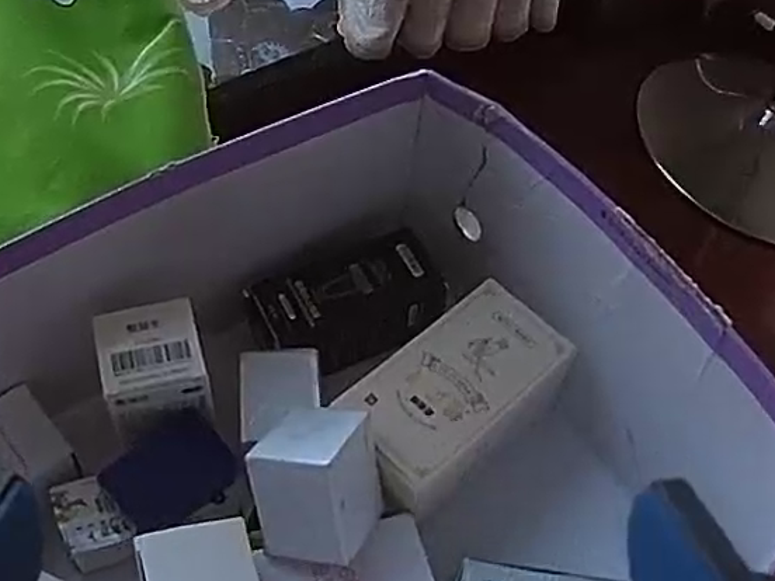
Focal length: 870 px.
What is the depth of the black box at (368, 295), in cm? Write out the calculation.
Actual span ≈ 8.6 cm
Endpoints: (255, 343), (432, 268)
Apparent span = √((432 − 255)² + (343 − 268)²) = 192 px
Depth = focal length × actual span / apparent span = 870 × 8.6 / 192 = 39.0 cm
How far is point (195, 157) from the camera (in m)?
0.32
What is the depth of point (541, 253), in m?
0.36
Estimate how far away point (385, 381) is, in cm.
34.0
